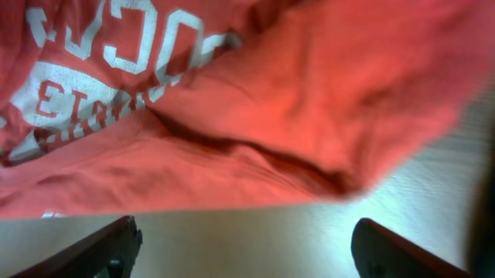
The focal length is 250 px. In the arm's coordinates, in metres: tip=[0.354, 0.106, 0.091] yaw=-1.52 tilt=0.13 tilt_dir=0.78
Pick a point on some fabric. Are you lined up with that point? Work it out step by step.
Fabric: pixel (191, 104)
Where the gripper would land: (256, 151)
Error right in the picture ≈ -0.042 m
Error up in the picture ≈ 0.032 m
Picture right, in the arm's axes = (cos(yaw), sin(yaw)) = (cos(-1.52), sin(-1.52)) = (0.051, -0.999)
Picture up, in the arm's axes = (-sin(yaw), cos(yaw)) = (0.999, 0.051)
Move = error right × picture right + error up × picture up = -0.042 × (0.051, -0.999) + 0.032 × (0.999, 0.051) = (0.030, 0.044) m
Target = tip + move = (0.354, 0.106) + (0.030, 0.044) = (0.384, 0.150) m
Distance to move = √(0.030² + 0.044²) = 0.053 m
Lined up (within 0.02 m)? 0.053 ≥ 0.02, so no
